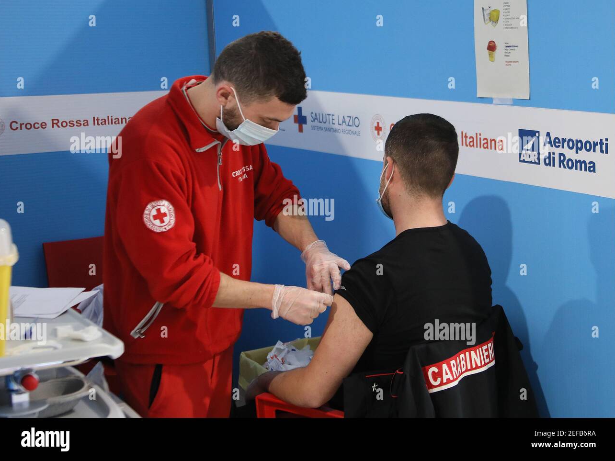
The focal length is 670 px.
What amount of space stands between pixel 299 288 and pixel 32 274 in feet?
5.30

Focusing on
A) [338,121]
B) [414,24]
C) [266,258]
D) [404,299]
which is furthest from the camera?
[266,258]

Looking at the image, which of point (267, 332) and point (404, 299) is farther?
point (267, 332)

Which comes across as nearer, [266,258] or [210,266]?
[210,266]

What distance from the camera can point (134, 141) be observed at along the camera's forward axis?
173 centimetres

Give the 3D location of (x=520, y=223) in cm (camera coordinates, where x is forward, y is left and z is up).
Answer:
(192, -61, 2)

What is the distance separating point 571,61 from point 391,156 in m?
0.51

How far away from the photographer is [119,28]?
302 centimetres

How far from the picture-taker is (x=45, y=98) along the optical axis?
9.45ft

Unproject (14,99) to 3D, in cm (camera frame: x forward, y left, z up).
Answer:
(281, 123, 55)

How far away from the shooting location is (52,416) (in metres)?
1.48

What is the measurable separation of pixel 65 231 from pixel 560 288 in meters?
2.13

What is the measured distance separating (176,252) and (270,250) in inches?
58.6

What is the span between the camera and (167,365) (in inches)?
74.5

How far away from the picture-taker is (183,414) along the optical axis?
1.92 metres

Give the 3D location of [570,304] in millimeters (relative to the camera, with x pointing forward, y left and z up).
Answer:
(1817, -711, -201)

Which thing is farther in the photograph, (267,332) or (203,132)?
(267,332)

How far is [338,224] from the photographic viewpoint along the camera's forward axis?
2.69 metres

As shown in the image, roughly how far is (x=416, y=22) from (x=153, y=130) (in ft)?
3.14

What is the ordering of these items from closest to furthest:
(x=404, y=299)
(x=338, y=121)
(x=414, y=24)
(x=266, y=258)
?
(x=404, y=299)
(x=414, y=24)
(x=338, y=121)
(x=266, y=258)

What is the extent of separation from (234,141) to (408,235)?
57 cm

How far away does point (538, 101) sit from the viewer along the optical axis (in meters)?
1.81

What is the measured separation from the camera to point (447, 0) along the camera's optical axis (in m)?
2.04
